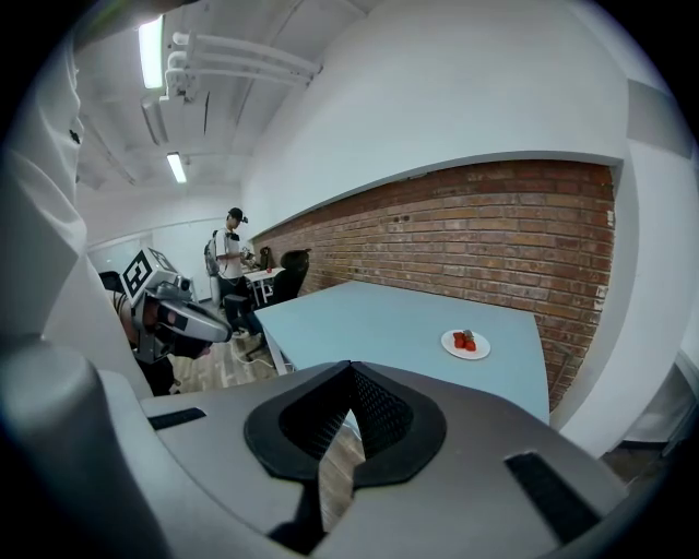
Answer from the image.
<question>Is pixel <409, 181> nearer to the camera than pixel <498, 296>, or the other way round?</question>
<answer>pixel <498, 296></answer>
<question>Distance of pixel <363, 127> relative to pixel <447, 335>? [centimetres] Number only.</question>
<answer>119.5</answer>
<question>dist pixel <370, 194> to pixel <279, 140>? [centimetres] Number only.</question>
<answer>165.6</answer>
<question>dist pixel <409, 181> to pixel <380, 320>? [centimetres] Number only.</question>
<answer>78.4</answer>
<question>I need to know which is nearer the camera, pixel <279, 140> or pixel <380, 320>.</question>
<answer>pixel <380, 320></answer>
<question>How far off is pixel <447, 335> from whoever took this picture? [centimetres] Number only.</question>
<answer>48.2</answer>
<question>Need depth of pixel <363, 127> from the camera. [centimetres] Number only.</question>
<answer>80.3</answer>
